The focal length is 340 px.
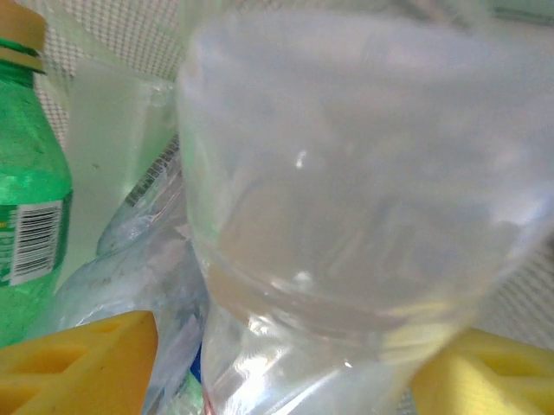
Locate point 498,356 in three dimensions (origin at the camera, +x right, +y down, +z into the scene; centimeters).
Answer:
(4.7, 3.1, 7.1)

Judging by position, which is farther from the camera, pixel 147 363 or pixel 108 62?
pixel 108 62

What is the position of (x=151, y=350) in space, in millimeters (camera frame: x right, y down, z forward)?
(-34, 39, 92)

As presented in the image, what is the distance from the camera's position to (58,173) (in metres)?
0.128

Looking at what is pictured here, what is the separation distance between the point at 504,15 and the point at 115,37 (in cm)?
39.1

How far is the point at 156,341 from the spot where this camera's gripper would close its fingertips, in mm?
35

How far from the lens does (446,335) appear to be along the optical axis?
76 millimetres

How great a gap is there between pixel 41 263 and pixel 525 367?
0.151 metres

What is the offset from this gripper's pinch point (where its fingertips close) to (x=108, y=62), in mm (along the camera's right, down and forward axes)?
(-79, -101, 63)

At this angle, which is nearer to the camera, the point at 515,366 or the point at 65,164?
the point at 515,366

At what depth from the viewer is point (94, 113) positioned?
18.3 cm

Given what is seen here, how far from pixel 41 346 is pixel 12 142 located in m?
0.078

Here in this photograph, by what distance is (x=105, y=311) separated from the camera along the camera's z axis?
0.359 ft

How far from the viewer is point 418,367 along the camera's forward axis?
0.084 meters

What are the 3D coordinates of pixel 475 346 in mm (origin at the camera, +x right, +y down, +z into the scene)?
(42, 29, 71)

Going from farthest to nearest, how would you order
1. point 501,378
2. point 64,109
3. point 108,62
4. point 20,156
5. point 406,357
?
point 64,109 > point 108,62 > point 20,156 > point 406,357 > point 501,378

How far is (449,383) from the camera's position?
0.232ft

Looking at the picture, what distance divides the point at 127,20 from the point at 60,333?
0.389 ft

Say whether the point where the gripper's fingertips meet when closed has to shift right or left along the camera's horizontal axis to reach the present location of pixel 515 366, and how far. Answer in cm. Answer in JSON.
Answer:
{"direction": "right", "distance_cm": 4.9}

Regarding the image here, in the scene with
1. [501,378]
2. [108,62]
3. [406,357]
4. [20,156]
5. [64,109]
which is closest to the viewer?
[501,378]

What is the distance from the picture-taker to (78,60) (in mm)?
151

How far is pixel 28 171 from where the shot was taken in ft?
0.385

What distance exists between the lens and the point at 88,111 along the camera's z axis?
0.182 metres

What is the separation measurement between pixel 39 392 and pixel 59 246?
0.307 ft

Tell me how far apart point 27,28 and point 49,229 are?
0.071 meters

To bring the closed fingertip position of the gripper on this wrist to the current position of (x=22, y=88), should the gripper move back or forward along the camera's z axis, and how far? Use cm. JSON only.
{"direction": "forward", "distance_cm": 2.6}

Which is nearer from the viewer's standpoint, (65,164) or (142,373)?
(142,373)
